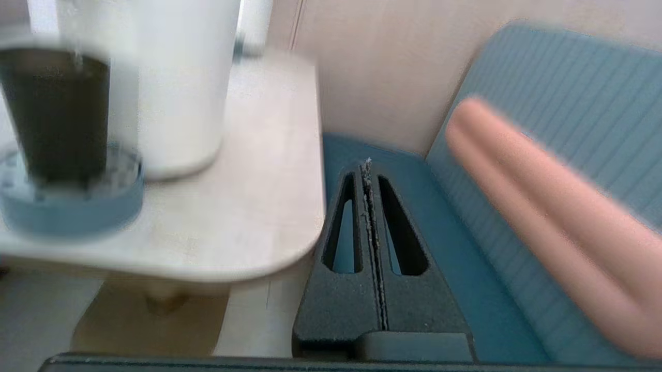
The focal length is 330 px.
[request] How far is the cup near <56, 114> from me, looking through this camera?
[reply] 0.274 metres.
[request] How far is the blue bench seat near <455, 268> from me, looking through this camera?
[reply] 0.917 metres.
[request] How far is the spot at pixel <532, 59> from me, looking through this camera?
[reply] 1.019 metres.
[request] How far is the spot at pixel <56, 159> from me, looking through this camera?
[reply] 0.296 metres.
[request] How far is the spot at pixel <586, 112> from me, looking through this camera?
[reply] 0.806 metres.
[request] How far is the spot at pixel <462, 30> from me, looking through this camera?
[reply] 1.365 metres.
